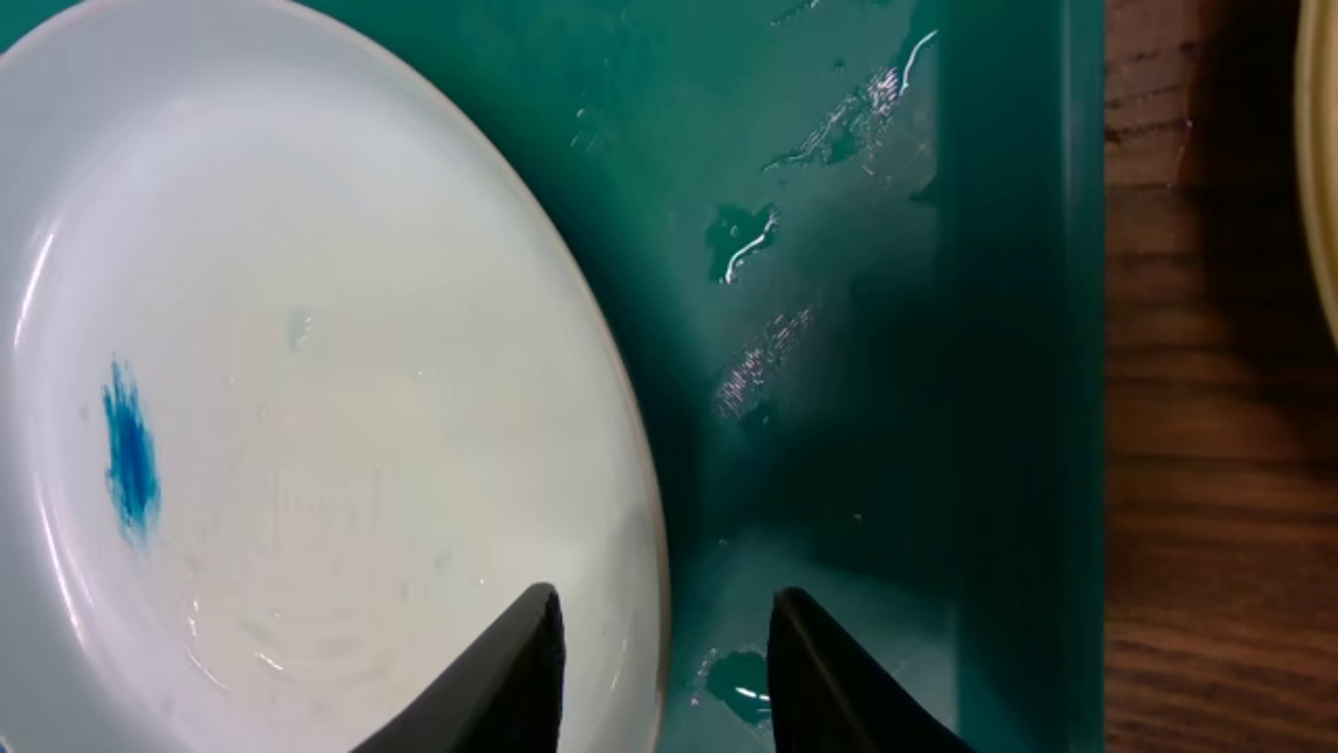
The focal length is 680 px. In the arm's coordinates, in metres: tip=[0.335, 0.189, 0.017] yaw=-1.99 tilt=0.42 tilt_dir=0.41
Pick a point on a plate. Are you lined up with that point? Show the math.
Plate: pixel (323, 442)
Spot straight below the gripper: (704, 559)
Gap right in the picture ≈ -0.074 m
Gap up in the picture ≈ 0.016 m
Picture right, in the arm's axes = (cos(yaw), sin(yaw)) = (cos(-1.99), sin(-1.99)) = (-0.407, -0.913)
Picture up, in the arm's axes = (-sin(yaw), cos(yaw)) = (0.913, -0.407)
Move = gap right · picture right + gap up · picture up = -0.074 · (-0.407, -0.913) + 0.016 · (0.913, -0.407) = (0.045, 0.061) m
Goal = tip + move = (0.335, 0.189) + (0.045, 0.061) = (0.380, 0.250) m
Length of the move = √(0.045² + 0.061²) = 0.076 m
Lined up (within 0.02 m)? 0.076 ≥ 0.02, so no
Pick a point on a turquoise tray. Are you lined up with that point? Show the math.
Turquoise tray: pixel (805, 164)
Spot straight below the gripper: (704, 559)
Gap right in the picture ≈ 0.014 m
Gap up in the picture ≈ 0.065 m
Picture right, in the arm's axes = (cos(yaw), sin(yaw)) = (cos(-1.99), sin(-1.99)) = (-0.407, -0.913)
Picture up, in the arm's axes = (-sin(yaw), cos(yaw)) = (0.913, -0.407)
Move = gap right · picture right + gap up · picture up = 0.014 · (-0.407, -0.913) + 0.065 · (0.913, -0.407) = (0.054, -0.039) m
Goal = tip + move = (0.335, 0.189) + (0.054, -0.039) = (0.389, 0.150) m
Length of the move = √(0.054² + (-0.039)²) = 0.067 m
Lined up (within 0.02 m)? 0.067 ≥ 0.02, so no
